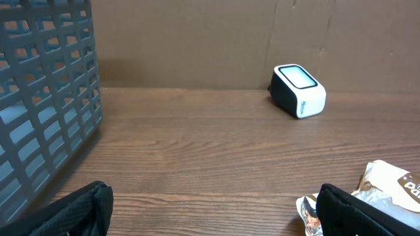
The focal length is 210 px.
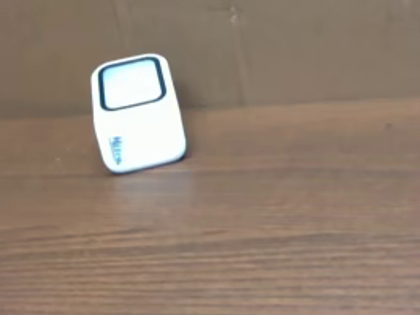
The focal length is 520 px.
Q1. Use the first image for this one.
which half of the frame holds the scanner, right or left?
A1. right

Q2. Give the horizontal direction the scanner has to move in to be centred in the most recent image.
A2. right

